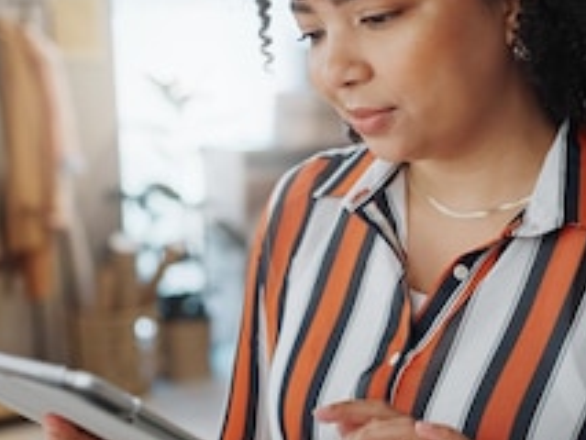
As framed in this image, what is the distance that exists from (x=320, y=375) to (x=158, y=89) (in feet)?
16.6

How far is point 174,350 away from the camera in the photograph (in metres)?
5.79

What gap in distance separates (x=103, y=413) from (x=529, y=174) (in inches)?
17.2

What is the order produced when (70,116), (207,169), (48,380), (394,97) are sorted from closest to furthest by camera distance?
(48,380)
(394,97)
(70,116)
(207,169)

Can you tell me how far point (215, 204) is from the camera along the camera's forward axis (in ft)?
20.9

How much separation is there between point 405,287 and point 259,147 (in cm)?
497

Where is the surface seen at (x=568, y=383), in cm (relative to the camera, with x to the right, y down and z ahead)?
(21, 13, 103)

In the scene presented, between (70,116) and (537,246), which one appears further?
(70,116)

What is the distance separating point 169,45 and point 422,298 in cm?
535

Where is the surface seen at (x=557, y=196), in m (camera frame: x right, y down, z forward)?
(0.21, -0.02, 1.07)

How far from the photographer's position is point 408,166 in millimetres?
1223

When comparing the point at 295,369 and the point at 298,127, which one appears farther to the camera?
the point at 298,127

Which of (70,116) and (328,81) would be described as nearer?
(328,81)

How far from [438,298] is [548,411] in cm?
14

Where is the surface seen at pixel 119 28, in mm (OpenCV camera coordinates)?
(-754, -844, 6204)

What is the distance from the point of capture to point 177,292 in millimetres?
5933

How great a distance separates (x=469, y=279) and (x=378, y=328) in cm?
9

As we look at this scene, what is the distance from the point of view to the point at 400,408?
1084mm

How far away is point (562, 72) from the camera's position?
43.5 inches

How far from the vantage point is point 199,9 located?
6397mm

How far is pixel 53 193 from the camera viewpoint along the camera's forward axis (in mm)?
5216

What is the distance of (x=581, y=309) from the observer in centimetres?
105

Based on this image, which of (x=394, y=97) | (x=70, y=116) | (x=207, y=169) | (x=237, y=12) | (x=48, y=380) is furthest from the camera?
(x=207, y=169)
